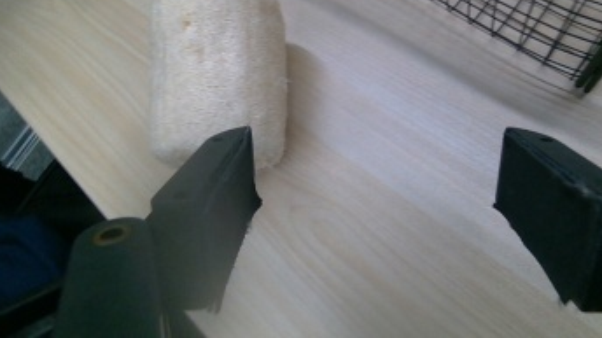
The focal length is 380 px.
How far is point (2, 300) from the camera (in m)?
0.254
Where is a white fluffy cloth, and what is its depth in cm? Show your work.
Position in the image: (217, 21)
Opposite edges: (153, 71), (286, 74)
Size in the image = sqrt((286 - 153)**2 + (74 - 71)**2) = 133 px
True size ~ 5.7 cm
Distance from the camera = focal length * true size / size in the image = 380 * 5.7 / 133 = 16.3 cm
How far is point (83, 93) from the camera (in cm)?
25.6
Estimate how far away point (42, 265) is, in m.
0.268
